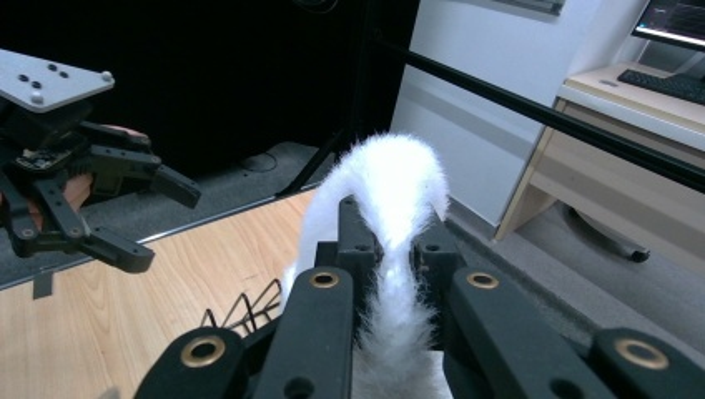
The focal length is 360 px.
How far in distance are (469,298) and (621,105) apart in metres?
1.33

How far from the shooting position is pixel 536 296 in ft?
4.54

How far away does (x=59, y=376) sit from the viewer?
405 millimetres

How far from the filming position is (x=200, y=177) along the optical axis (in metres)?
1.72

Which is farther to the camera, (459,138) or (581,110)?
(459,138)

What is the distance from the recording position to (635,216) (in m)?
1.19

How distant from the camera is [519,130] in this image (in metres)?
1.37

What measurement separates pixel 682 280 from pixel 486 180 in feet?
3.11

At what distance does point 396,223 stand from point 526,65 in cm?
139.8

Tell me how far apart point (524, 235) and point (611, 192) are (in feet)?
1.65

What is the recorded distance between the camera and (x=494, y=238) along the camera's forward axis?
161.0 cm

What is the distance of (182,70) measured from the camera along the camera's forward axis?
1.35m

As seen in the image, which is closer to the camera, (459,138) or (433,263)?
(433,263)

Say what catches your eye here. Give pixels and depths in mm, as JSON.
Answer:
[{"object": "white fabric", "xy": [393, 208], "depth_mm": 101}]

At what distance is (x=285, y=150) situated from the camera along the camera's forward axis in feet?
6.76

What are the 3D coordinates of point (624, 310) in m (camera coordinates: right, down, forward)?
(1.042, 0.425, 1.371)

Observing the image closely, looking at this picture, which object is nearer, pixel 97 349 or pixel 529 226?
pixel 97 349

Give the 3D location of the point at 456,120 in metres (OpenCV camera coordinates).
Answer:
(0.457, -0.344, 1.578)
